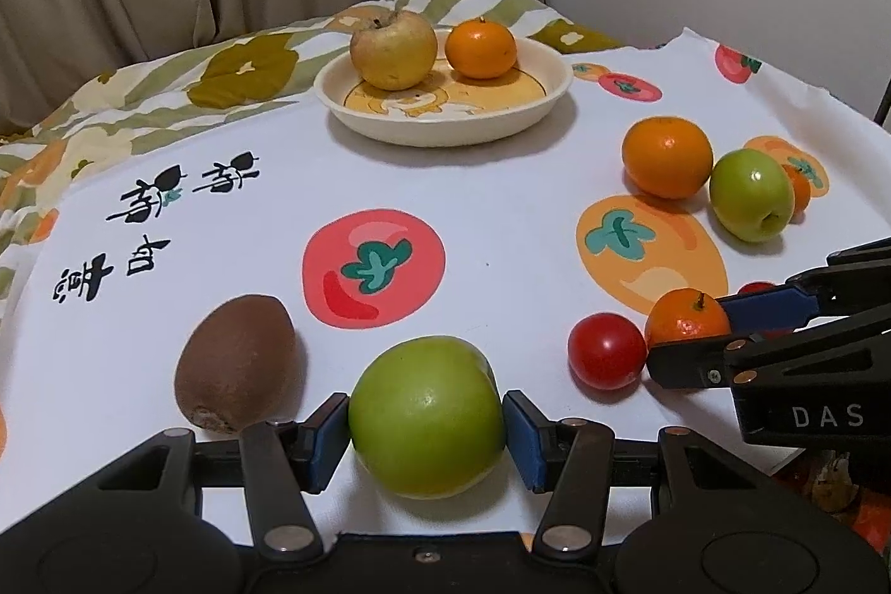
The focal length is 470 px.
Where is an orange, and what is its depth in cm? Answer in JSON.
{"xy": [481, 48], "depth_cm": 34.4}
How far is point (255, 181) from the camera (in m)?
0.309
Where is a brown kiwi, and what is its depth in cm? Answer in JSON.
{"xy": [237, 363], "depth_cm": 16.8}
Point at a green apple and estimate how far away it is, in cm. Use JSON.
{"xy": [424, 430], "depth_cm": 12.4}
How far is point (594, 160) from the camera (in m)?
0.294
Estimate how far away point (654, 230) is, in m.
0.246
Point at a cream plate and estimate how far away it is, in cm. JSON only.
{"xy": [535, 105], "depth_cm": 27.8}
